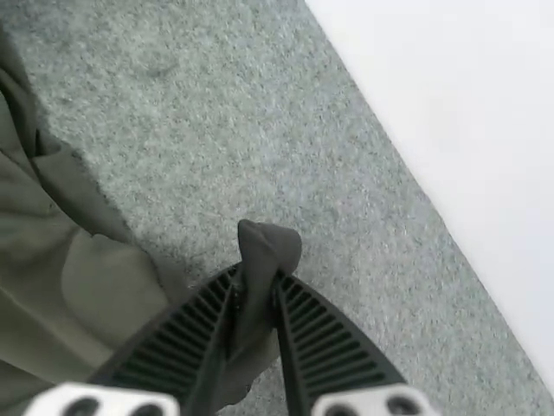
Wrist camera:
- how far is it pixel <427, 377> to pixel <318, 202>
I need it in mm. Just the number.
= 175
- Which lies at a shorter distance from the camera: pixel <535, 34> or pixel <524, 246>?
= pixel <535, 34>
- Pixel <318, 202> or pixel <496, 321>, farther from camera?
= pixel <496, 321>
